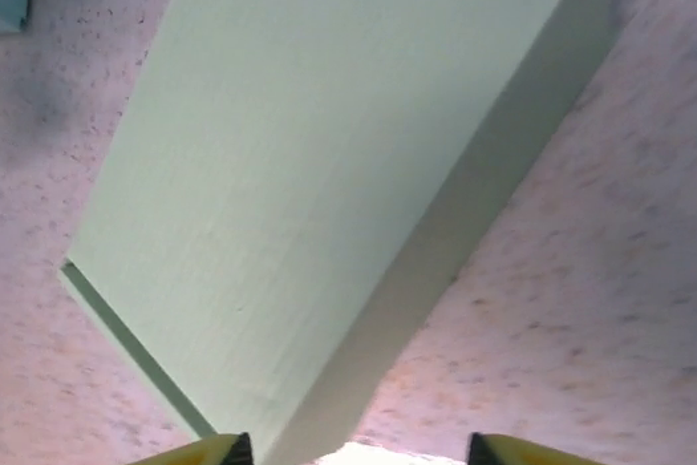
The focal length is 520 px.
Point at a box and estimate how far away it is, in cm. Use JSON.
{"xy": [309, 168], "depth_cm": 12.5}
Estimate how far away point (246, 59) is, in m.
0.13
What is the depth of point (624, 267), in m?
0.13
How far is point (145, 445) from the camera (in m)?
0.22
